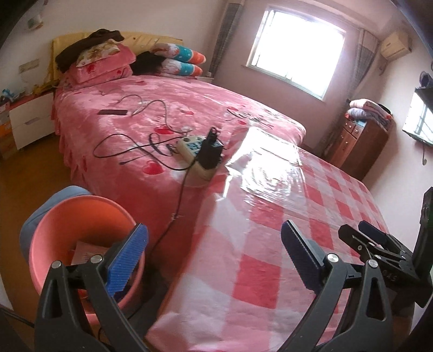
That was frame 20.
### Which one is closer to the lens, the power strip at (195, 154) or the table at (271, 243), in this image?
The table.

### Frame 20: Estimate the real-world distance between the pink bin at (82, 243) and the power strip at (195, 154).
About 14.3 inches.

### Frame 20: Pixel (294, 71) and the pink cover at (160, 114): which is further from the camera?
Pixel (294, 71).

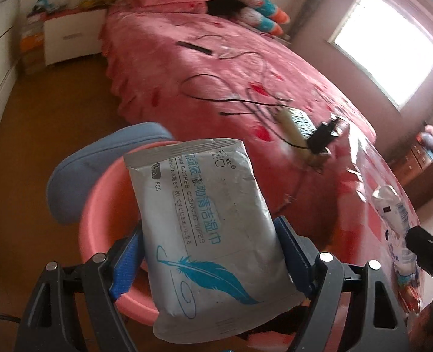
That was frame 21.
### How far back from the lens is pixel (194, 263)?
About 3.3 inches.

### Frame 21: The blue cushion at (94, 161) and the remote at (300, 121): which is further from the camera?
The remote.

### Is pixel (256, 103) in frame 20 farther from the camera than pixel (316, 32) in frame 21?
Nope.

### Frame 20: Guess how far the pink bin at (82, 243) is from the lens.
About 9.9 inches.

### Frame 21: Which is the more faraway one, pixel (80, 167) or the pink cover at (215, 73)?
The pink cover at (215, 73).

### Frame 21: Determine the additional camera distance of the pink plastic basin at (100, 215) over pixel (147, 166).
About 2.2 inches.

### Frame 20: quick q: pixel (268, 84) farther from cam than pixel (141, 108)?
Yep.

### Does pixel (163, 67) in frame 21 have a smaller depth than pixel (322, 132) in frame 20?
Yep.

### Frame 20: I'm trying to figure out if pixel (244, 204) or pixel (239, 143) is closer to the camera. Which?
Pixel (244, 204).

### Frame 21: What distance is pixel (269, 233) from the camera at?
About 3.8 inches.

